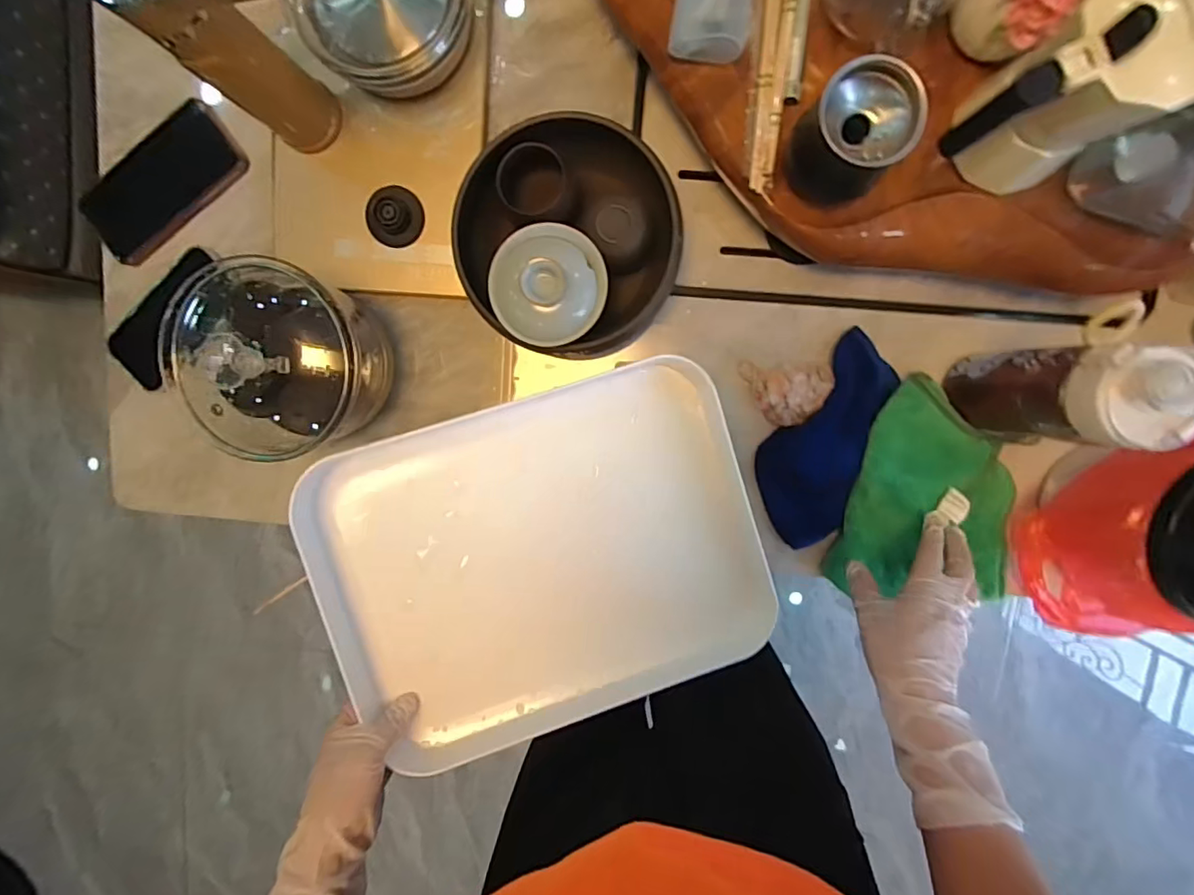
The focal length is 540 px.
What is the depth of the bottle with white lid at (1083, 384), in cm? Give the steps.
Opposite edges: (941, 382), (1193, 381)
Physical size parallel to the image plane ≈ 18.9 cm
Apparent size = √((1193 - 941)² + (382 - 381)²) = 252 px
Depth = focal length × physical size / apparent size = 540 × 18.9 / 252 = 40.5 cm
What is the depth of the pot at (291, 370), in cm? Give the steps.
Opposite edges: (159, 358), (395, 358)
Physical size parallel to the image plane ≈ 20.5 cm
Apparent size = 395 - 159 = 236 px
Depth = focal length × physical size / apparent size = 540 × 20.5 / 236 = 46.9 cm
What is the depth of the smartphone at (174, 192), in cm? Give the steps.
Opposite edges: (100, 237), (226, 128)
Physical size parallel to the image plane ≈ 15.9 cm
Apparent size = √((226 - 100)² + (237 - 128)²) = 167 px
Depth = focal length × physical size / apparent size = 540 × 15.9 / 167 = 51.4 cm
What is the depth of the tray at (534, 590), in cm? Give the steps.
Opposite edges: (326, 636), (748, 495)
Physical size parallel to the image plane ≈ 36.1 cm
Apparent size = √((748 - 326)² + (636 - 495)²) = 445 px
Depth = focal length × physical size / apparent size = 540 × 36.1 / 445 = 43.8 cm
